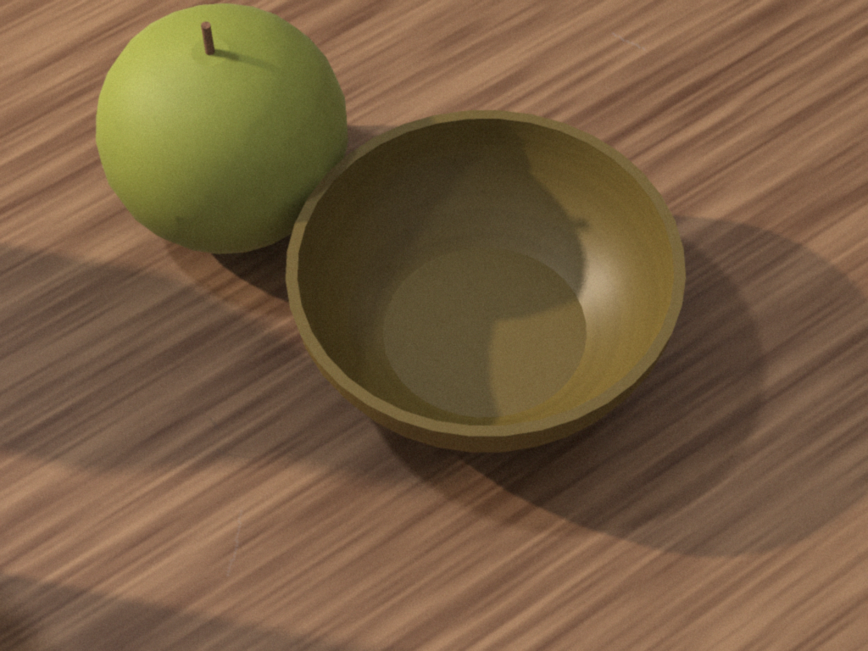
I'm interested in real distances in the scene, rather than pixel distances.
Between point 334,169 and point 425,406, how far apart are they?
0.068 metres

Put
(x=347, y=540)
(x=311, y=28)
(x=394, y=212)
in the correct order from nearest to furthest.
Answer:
(x=347, y=540)
(x=394, y=212)
(x=311, y=28)

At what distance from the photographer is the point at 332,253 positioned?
21.04 inches

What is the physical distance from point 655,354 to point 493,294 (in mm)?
64

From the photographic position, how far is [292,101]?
51.7cm

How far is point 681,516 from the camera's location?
510mm

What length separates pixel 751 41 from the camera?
59.9cm

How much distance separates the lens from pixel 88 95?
1.941 feet

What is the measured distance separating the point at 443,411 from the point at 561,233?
0.207ft

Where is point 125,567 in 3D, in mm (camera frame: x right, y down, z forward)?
(-78, 61, 505)

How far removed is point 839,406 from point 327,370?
13.8 centimetres

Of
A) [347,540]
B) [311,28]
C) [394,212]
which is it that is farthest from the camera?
[311,28]

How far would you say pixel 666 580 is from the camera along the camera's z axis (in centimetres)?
50.0

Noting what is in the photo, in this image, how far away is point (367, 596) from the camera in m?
0.499

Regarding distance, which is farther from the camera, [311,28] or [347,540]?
[311,28]

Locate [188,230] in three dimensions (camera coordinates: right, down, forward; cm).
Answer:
(-6.5, -2.5, 52.6)

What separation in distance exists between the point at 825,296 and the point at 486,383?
98mm

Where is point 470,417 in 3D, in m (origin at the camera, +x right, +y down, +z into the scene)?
(0.009, 0.024, 0.522)

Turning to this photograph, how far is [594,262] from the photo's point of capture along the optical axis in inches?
21.39

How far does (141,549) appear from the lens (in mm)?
507

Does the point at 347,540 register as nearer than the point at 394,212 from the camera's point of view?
Yes

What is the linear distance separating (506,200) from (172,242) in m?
0.093

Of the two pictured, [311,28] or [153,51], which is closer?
[153,51]
